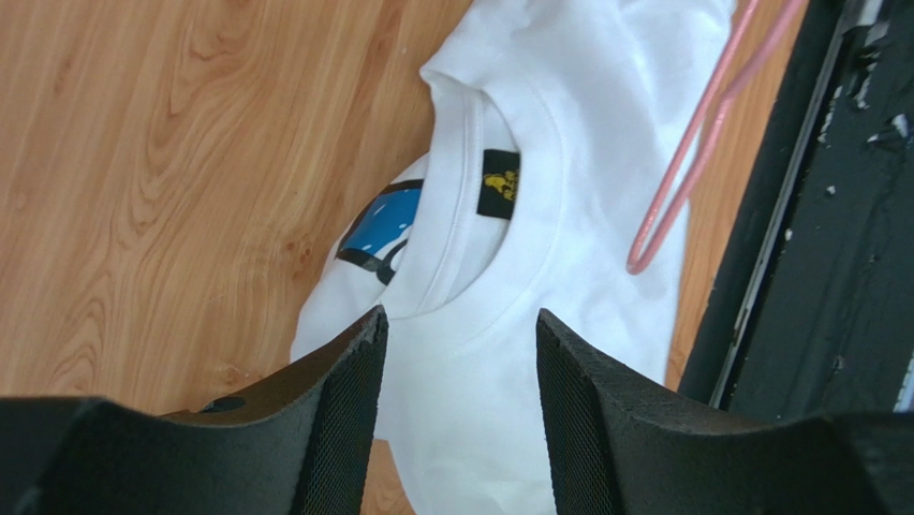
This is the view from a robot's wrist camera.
**Question:** how much do we shift the wrist sideways to center the fingers on the t-shirt at pixel column 490, row 238
Use centimetres. Tell me briefly.
**Answer:** Looks like 1.5 cm right.

**Question:** What distance along the pointing axis separates the jaws from the t-shirt at pixel column 490, row 238? Use centimetres. Tell me briefly.
**Answer:** Something like 9.1 cm.

